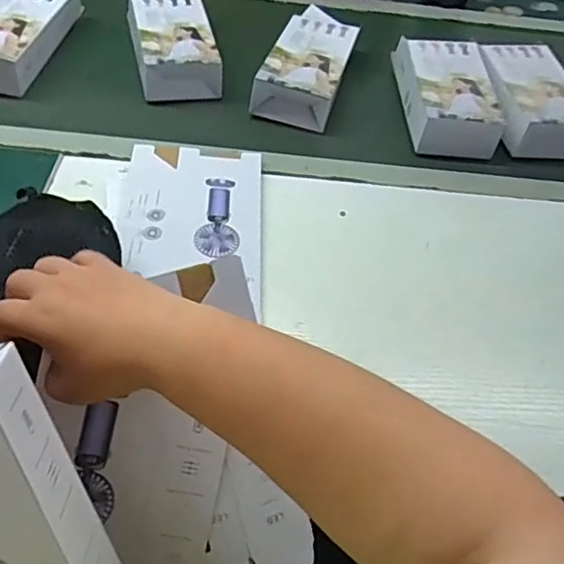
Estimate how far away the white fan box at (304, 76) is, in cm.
79.8
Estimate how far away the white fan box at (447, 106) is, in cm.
77.4
